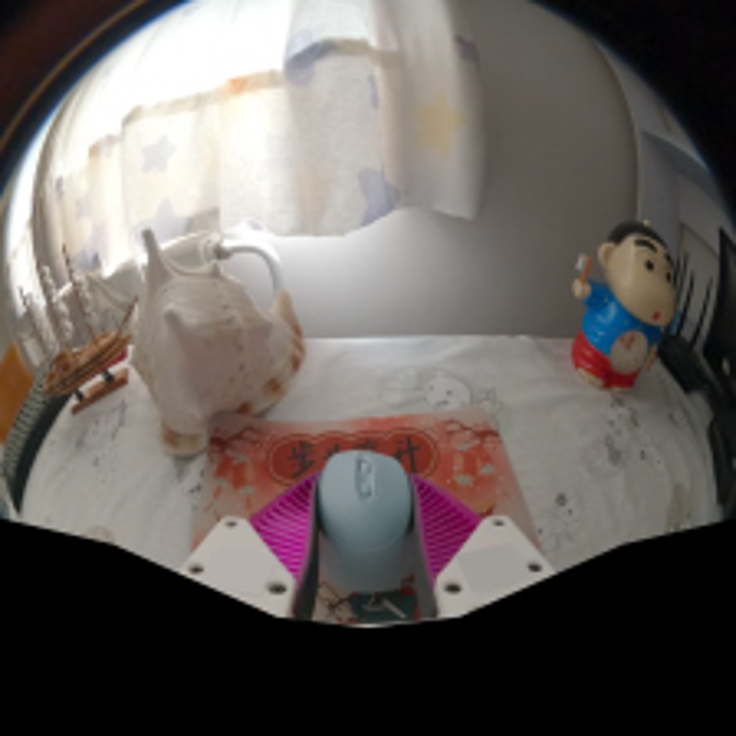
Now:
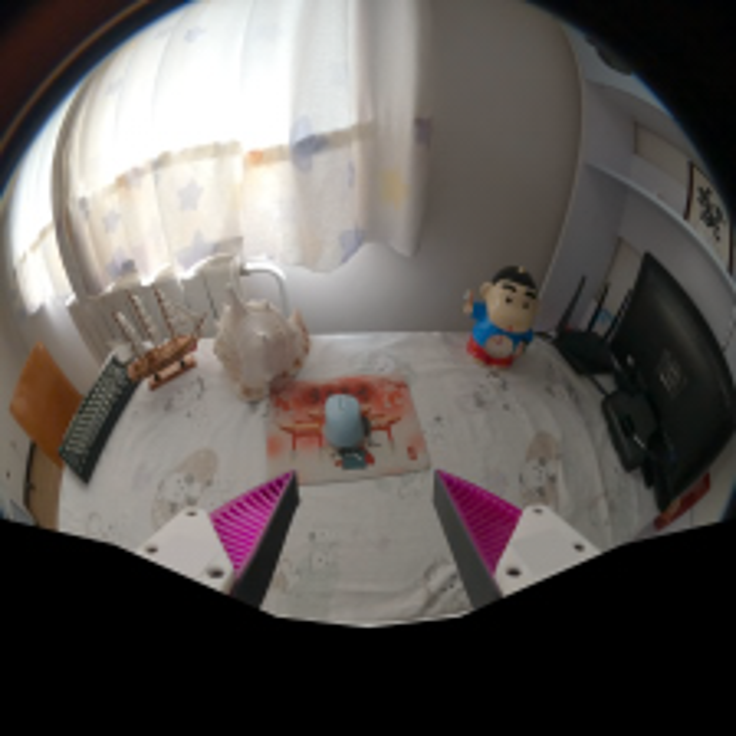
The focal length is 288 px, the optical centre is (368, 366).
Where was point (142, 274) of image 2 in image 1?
[104, 262]
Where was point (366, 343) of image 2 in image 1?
[408, 352]
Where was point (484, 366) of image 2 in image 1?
[604, 389]
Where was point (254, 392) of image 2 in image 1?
[184, 440]
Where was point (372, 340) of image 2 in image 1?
[420, 347]
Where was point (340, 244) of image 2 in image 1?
[360, 188]
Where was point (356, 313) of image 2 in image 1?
[386, 320]
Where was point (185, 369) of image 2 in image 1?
[113, 387]
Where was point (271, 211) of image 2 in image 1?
[255, 154]
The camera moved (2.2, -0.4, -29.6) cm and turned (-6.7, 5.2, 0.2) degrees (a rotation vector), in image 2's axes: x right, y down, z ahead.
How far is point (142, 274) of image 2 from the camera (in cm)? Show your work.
Match in image 1: (104, 262)
Lens distortion: too large to triangulate
Depth ≈ 61.9 cm
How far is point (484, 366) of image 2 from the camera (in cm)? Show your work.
Match in image 1: (604, 389)
Lens distortion: too large to triangulate
Depth ≈ 59.8 cm
